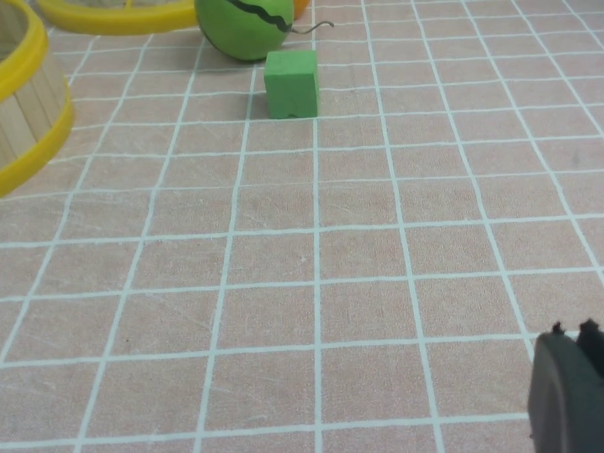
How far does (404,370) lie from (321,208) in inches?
4.62

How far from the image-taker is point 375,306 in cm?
27.7

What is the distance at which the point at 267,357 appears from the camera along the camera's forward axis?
0.261 metres

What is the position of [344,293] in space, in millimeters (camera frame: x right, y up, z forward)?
(21, -34, 285)

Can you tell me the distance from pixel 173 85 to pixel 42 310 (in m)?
0.219

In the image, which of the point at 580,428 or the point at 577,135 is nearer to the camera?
the point at 580,428

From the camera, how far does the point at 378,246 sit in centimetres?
30.7

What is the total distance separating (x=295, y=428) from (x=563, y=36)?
1.344 ft

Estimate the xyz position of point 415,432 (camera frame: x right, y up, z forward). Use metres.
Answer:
(0.046, -0.084, 0.228)

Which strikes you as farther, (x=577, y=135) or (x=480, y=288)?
(x=577, y=135)

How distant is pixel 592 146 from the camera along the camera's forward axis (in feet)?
1.176

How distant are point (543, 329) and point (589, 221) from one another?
86 mm

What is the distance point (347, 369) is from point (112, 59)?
0.355 metres

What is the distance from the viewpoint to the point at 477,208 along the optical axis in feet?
1.063

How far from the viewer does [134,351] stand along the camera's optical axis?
270mm

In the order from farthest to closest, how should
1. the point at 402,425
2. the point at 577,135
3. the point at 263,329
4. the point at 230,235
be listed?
the point at 577,135, the point at 230,235, the point at 263,329, the point at 402,425

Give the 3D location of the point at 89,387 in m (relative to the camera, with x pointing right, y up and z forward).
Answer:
(-0.092, -0.071, 0.258)

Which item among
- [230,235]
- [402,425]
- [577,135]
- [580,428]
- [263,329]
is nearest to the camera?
[580,428]

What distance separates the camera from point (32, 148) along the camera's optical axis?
0.374 m

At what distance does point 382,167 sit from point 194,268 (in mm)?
133

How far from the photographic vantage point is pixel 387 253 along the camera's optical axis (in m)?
0.303

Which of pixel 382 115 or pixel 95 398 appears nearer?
pixel 95 398

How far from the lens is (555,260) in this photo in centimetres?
29.0
